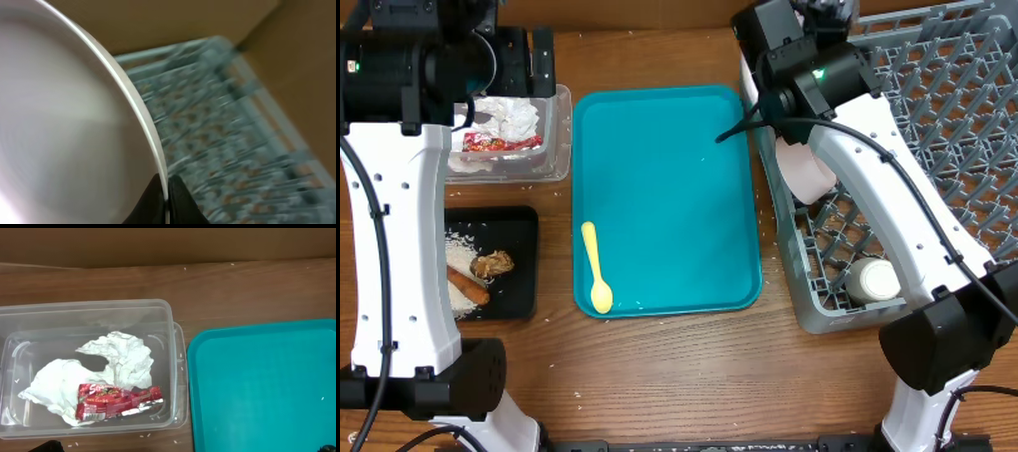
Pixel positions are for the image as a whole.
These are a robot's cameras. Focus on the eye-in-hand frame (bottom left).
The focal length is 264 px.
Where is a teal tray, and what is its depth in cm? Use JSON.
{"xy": [279, 402], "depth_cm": 45.0}
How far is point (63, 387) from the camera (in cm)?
42.1
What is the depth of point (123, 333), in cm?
46.6
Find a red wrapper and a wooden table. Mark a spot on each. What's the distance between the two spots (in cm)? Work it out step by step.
Red wrapper: pixel (118, 401), depth ~ 41.4 cm
Wooden table: pixel (174, 433), depth ~ 44.0 cm
Gap in the image plane ~ 10.4 cm
Depth gap = 44.0 - 41.4 = 2.6 cm
Distance = sqrt(gap in the image plane**2 + depth gap**2) = sqrt(10.4**2 + 2.6**2) = 10.7 cm
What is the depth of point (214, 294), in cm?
50.5
